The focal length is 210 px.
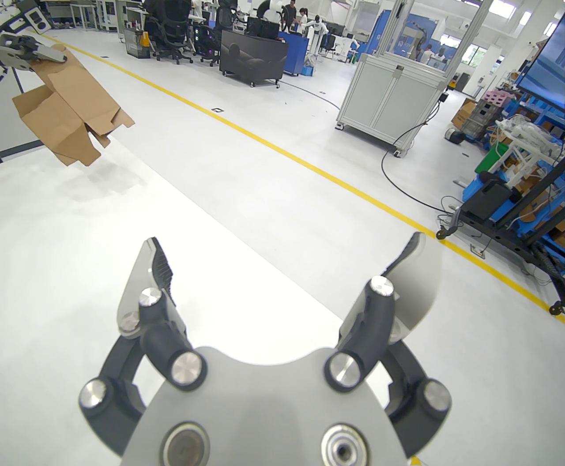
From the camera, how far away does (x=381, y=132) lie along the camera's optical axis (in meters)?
2.54

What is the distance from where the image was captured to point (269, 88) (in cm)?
340.5

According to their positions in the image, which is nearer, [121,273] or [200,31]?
[121,273]

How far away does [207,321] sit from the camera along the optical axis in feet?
1.10

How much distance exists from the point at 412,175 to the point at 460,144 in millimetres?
2610

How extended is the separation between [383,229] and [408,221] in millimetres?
320

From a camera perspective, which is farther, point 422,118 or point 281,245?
point 422,118

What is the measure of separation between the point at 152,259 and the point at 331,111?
377.9cm

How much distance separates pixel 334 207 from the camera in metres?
1.62

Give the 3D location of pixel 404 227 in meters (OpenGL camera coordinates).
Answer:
(1.021, -0.032, -1.640)

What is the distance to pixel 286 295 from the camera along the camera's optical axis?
1.281 feet

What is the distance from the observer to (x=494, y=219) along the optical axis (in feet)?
5.26

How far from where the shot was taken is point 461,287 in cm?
132.5

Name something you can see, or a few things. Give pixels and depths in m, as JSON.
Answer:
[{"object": "carton", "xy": [66, 118], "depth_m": 0.360}]

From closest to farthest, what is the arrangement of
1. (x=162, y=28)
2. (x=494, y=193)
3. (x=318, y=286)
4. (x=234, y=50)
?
(x=318, y=286)
(x=494, y=193)
(x=162, y=28)
(x=234, y=50)

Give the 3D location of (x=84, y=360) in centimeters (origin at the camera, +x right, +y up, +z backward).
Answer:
(-26.5, -19.0, -26.9)

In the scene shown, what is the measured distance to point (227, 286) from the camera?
1.252ft

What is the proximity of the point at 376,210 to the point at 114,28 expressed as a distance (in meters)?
4.68
